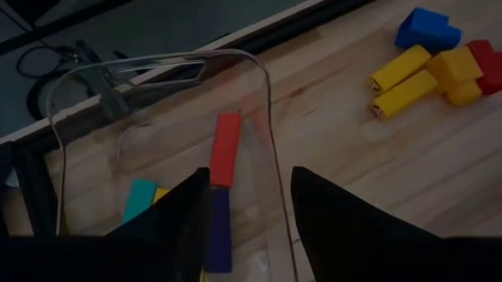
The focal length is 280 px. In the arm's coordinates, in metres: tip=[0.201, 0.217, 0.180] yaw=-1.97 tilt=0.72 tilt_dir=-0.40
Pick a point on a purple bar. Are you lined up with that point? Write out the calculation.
Purple bar: pixel (220, 236)
Spot straight below the gripper: (240, 219)
Offset right in the image ≈ -0.020 m
Offset up in the image ≈ -0.016 m
Image right, in the arm's axes = (cos(yaw), sin(yaw)) = (cos(-1.97), sin(-1.97)) = (-0.389, -0.921)
Image up, in the arm's axes = (-sin(yaw), cos(yaw)) = (0.921, -0.389)
Move = offset right * image right + offset up * image up = -0.020 * (-0.389, -0.921) + (-0.016) * (0.921, -0.389) = (-0.007, 0.025) m
Target = tip + move = (0.201, 0.217) + (-0.007, 0.025) = (0.194, 0.242) m
Distance to move = sqrt((-0.007)^2 + 0.025^2) = 0.026 m
Lined up (within 0.02 m)? 0.026 >= 0.02, so no
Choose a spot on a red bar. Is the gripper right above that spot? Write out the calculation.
Red bar: pixel (226, 150)
Spot straight below the gripper: (240, 219)
Offset right in the image ≈ -0.015 m
Offset up in the image ≈ 0.066 m
Image right, in the arm's axes = (cos(yaw), sin(yaw)) = (cos(-1.97), sin(-1.97)) = (-0.389, -0.921)
Image up, in the arm's axes = (-sin(yaw), cos(yaw)) = (0.921, -0.389)
Move = offset right * image right + offset up * image up = -0.015 * (-0.389, -0.921) + 0.066 * (0.921, -0.389) = (0.067, -0.012) m
Target = tip + move = (0.201, 0.217) + (0.067, -0.012) = (0.268, 0.205) m
Distance to move = sqrt(0.067^2 + (-0.012)^2) = 0.068 m
Lined up (within 0.02 m)? 0.068 >= 0.02, so no
